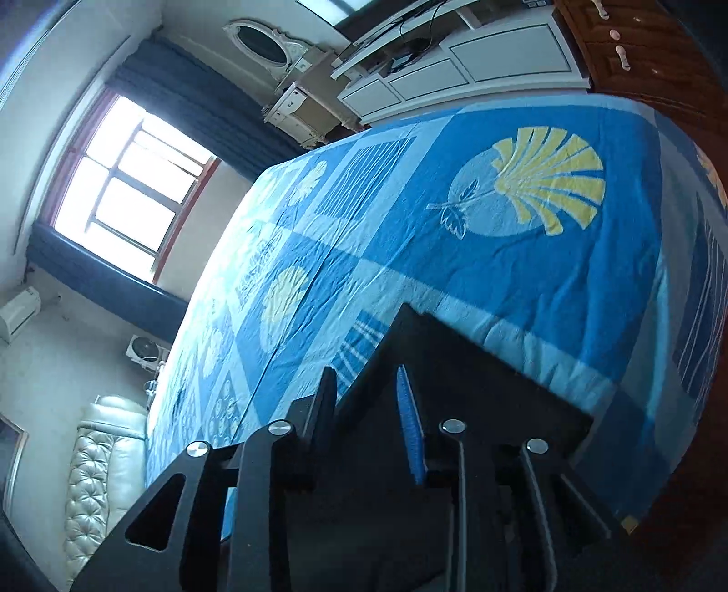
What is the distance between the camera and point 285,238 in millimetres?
498

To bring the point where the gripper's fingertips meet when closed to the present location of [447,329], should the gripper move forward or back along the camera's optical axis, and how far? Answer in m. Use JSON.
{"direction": "forward", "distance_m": 0.048}

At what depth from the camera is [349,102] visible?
1483 mm

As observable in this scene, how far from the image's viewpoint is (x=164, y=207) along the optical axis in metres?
2.36

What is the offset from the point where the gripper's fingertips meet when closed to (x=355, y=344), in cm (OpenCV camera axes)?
(-1.2, -0.3, 10.7)

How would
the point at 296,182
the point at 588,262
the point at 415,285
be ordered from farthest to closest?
1. the point at 296,182
2. the point at 415,285
3. the point at 588,262

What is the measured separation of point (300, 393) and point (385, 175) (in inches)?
10.85

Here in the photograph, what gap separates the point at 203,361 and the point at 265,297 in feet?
1.20

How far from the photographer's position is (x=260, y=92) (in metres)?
2.25

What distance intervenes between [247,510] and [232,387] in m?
0.43

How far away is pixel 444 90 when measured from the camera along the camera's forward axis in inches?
39.90

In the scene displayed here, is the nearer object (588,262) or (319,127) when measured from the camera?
(588,262)

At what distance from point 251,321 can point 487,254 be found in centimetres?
40.2

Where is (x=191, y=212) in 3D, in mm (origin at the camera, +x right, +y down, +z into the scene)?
(-1923, -1002, 2465)

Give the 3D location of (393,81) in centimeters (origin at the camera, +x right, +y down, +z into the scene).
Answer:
(13.2, -117.8, 111.4)

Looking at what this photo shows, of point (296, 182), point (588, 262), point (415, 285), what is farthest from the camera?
point (296, 182)

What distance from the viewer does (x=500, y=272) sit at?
165mm

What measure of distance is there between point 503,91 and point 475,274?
1145 millimetres

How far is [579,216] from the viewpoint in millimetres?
133

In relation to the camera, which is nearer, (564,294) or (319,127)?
(564,294)

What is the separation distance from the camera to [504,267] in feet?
0.54

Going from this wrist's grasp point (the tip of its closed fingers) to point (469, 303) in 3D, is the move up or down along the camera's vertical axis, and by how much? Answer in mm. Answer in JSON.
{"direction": "up", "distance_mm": 37}

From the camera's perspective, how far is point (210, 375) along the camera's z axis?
21.22 inches

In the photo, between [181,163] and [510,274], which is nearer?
[510,274]

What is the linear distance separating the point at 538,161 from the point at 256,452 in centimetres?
25.0

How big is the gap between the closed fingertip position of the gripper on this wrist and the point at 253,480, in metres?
0.08

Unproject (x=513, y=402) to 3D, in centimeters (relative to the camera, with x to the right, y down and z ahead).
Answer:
(7.7, 5.2, 12.8)
